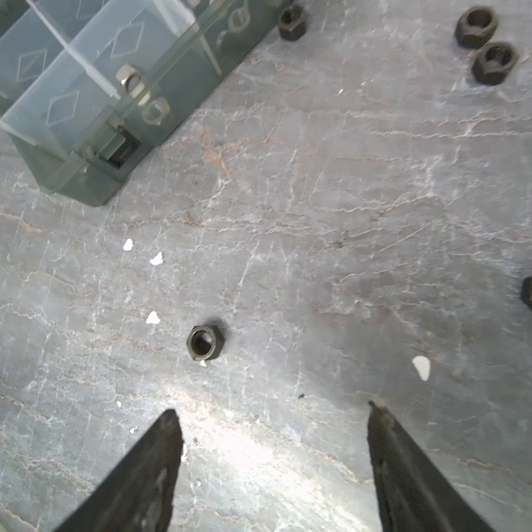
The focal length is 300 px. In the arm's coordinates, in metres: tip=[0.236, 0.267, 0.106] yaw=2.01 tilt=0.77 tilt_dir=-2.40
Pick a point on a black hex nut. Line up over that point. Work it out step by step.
Black hex nut: at (204, 342)
Going straight down, the gripper lands at: (313, 385)
Error right in the picture: about -0.073 m
Error up in the picture: about 0.023 m
Picture right, in the arm's axes = (cos(yaw), sin(yaw)) = (cos(2.01), sin(2.01)) = (-0.425, 0.905)
Picture up, in the arm's axes = (-sin(yaw), cos(yaw)) = (-0.905, -0.425)
Move = error right * picture right + error up * picture up = -0.073 * (-0.425, 0.905) + 0.023 * (-0.905, -0.425) = (0.010, -0.076) m
Goal = tip + move = (0.236, 0.267) + (0.010, -0.076) = (0.246, 0.191) m
Distance to move = sqrt(0.010^2 + (-0.076)^2) = 0.077 m
Already lined up (within 0.02 m)? 0.077 >= 0.02, so no
